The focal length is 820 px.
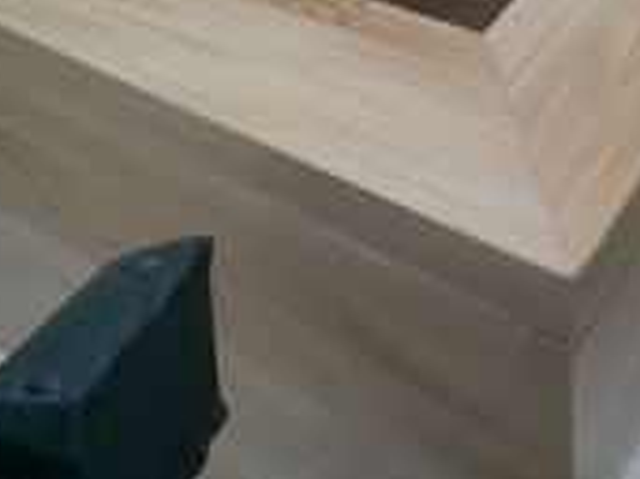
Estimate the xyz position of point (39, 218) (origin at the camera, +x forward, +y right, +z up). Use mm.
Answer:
(202, -65, 5)

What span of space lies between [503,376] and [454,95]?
3.3cm

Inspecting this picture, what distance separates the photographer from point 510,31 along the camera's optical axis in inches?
3.35

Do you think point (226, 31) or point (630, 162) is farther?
point (226, 31)

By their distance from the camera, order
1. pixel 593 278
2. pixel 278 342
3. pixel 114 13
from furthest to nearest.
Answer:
pixel 278 342, pixel 114 13, pixel 593 278

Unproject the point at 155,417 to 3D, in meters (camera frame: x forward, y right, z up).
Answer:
(0.077, -0.015, -0.016)

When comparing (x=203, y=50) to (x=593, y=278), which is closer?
(x=593, y=278)

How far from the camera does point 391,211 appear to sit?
7.9 cm

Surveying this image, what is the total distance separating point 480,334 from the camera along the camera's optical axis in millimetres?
88

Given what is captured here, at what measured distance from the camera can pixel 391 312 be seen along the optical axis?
10.0cm

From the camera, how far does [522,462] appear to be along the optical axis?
111 mm

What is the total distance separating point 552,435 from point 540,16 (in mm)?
49

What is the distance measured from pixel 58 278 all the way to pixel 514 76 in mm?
148

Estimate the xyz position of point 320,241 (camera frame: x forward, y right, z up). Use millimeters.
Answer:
(85, 0, 0)

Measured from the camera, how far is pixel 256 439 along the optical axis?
163 millimetres

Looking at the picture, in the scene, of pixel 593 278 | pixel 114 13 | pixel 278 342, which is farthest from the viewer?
pixel 278 342

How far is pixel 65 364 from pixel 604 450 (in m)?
0.078

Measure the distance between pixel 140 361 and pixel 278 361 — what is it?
0.275 feet

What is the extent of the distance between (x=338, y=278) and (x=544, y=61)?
33 millimetres

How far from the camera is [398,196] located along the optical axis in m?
0.077

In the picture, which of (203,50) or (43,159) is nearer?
(203,50)

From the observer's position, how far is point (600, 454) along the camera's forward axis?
11.1 cm

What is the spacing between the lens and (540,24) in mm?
84
